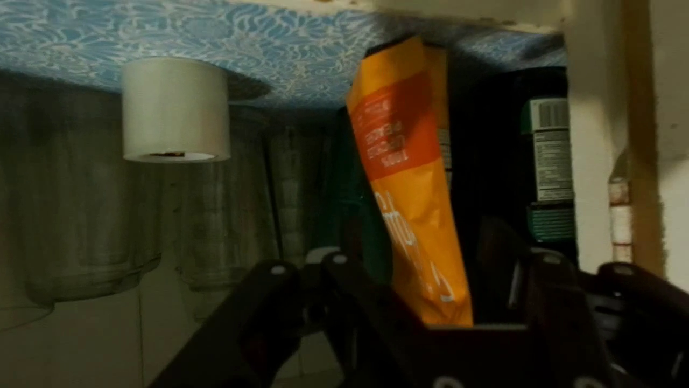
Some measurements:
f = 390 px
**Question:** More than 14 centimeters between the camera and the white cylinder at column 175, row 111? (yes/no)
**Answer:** yes

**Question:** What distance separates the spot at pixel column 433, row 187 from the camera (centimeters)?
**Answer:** 19.7 centimeters

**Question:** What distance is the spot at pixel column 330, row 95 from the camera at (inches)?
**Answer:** 11.6 inches

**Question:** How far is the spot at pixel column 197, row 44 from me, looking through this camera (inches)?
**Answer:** 7.6 inches

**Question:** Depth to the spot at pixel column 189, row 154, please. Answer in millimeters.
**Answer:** 248 millimeters

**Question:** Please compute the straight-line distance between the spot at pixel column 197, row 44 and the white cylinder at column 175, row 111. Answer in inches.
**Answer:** 1.5 inches

